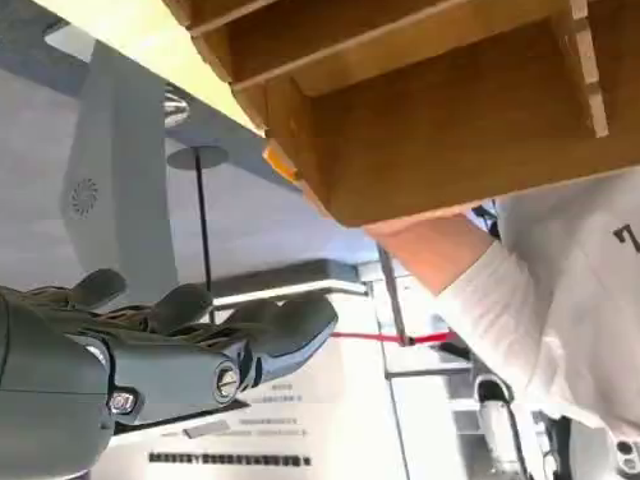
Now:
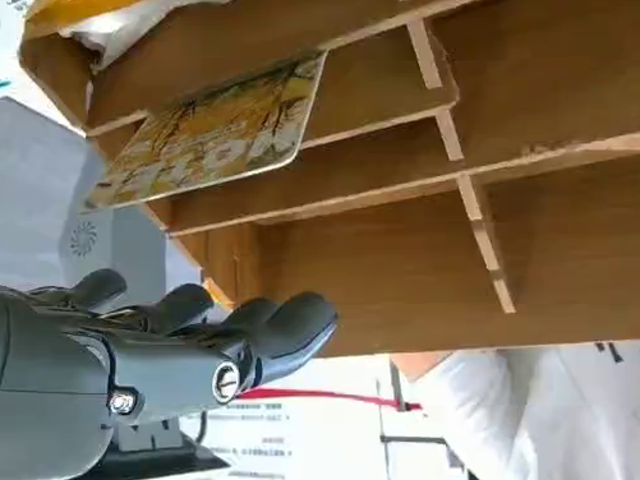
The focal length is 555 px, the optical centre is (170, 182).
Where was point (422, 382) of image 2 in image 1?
[443, 296]
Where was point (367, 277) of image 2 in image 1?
[436, 130]
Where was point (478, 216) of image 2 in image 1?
[584, 12]
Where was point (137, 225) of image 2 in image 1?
[138, 178]
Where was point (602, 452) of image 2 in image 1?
[627, 341]
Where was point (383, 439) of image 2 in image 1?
[388, 376]
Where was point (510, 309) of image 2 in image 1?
[603, 131]
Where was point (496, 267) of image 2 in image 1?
[595, 79]
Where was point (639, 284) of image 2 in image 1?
out of view
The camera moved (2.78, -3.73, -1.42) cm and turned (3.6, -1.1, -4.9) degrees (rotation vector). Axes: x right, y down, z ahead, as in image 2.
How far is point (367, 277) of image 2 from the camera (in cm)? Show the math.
Match in image 1: (436, 130)
Lens distortion: small
Without the rotation = (436, 130) rotated by (-3.6, 1.1, 4.9) degrees = (451, 188)
Disparity in y = 188 - 277 = -89 px
Pixels from centre = 188 - 182 = 6 px
Depth = (focal length · move down - pixels from centre · move ahead) / disparity = (555 · (-3.73) - 6 · (-1.42)) / (-89) = (-2070.15 - (-8.52)) / (-89) = -2061.63 / (-89) = 23.2 cm
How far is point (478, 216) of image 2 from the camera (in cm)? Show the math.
Match in image 1: (584, 12)
Lens distortion: small
Without the rotation = (584, 12) rotated by (-3.6, 1.1, 4.9) degrees = (606, 83)
Disparity in y = 83 - 216 = -133 px
Pixels from centre = 83 - 182 = -99 px
Depth = (focal length · move down - pixels from centre · move ahead) / disparity = (555 · (-3.73) - (-99) · (-1.42)) / (-133) = (-2070.15 - 140.58) / (-133) = -2210.73 / (-133) = 16.6 cm
